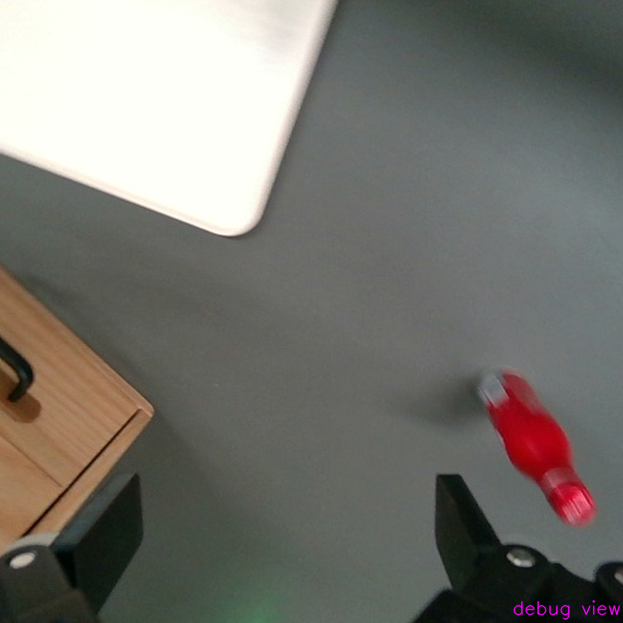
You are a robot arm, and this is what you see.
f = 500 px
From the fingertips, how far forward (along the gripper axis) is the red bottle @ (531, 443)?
The red bottle @ (531, 443) is 0.242 meters ahead.
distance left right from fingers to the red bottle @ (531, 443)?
Around 0.186 meters right.
